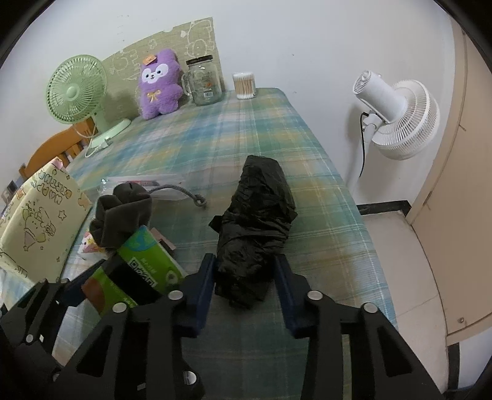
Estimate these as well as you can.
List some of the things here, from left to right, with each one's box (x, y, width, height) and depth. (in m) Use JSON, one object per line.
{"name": "green box", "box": [117, 226, 70, 68], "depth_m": 0.109}
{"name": "purple plush toy", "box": [139, 49, 44, 71], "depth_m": 0.420}
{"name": "glass mason jar", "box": [182, 55, 40, 51], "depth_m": 0.401}
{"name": "cotton swab container", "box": [233, 72, 23, 27], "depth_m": 0.407}

